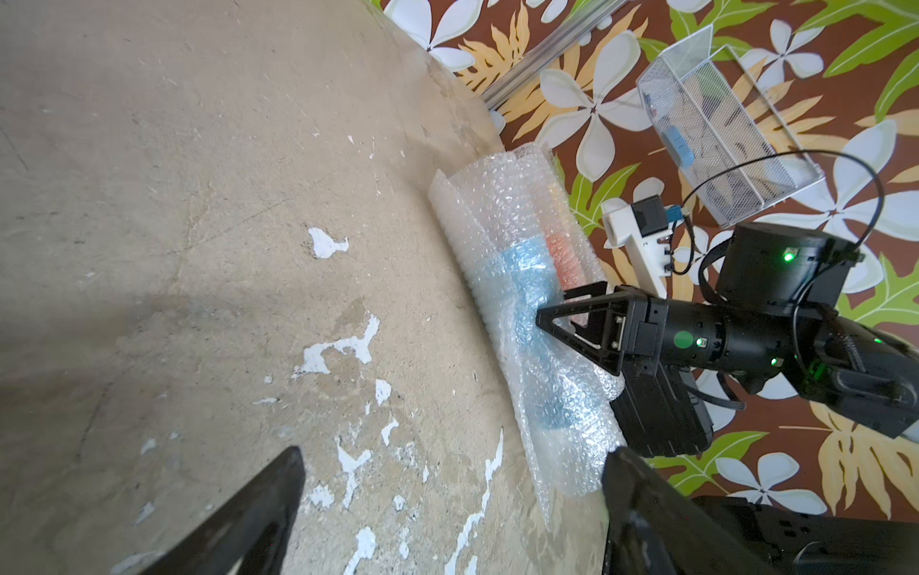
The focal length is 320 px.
1. How much does the wrist need to advance for the fingertips to be even with the bubble wrap sheet at pixel (515, 236)?
Looks like 9.2in.
2. What's the horizontal offset of the bubble wrap sheet at pixel (515, 236) from the tool tip in this view?
I'd say 2.2in right.
